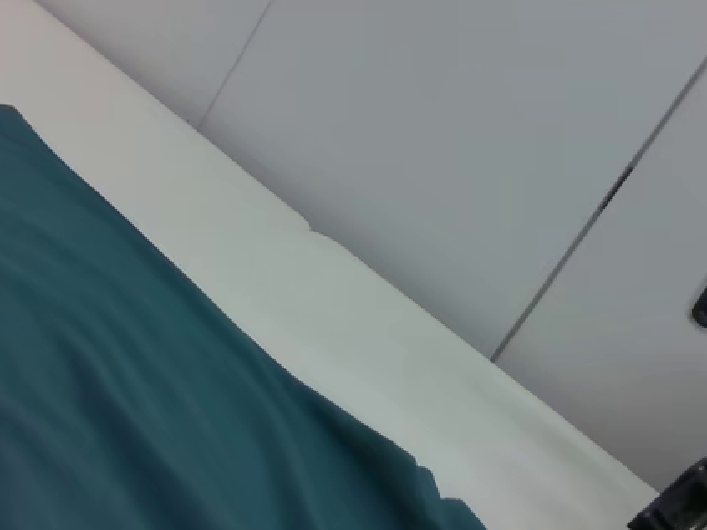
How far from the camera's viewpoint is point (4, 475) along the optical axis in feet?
1.226

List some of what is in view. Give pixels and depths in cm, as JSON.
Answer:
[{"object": "shirt", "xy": [19, 408], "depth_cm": 41.2}]

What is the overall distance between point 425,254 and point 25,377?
548 mm

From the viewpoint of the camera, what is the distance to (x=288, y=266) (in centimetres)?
79.4

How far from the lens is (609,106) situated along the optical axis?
34.27 inches

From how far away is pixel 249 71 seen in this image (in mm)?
1006

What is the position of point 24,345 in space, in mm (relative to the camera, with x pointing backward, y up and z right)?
(-460, -36, -149)

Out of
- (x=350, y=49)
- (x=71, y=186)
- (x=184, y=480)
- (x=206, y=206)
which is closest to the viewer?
(x=184, y=480)

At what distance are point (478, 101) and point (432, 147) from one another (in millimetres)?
60

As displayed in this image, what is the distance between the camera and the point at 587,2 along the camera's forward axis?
87.5 cm

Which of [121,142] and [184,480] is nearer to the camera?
[184,480]

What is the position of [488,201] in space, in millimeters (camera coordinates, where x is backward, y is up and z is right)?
(-916, 57, 122)

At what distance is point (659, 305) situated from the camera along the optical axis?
2.829 ft

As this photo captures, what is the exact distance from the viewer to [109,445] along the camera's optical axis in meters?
0.427

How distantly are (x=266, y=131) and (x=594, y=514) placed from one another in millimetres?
492

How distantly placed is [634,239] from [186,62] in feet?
1.565

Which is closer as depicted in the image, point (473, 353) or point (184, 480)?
point (184, 480)

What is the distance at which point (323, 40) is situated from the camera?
97.3 centimetres
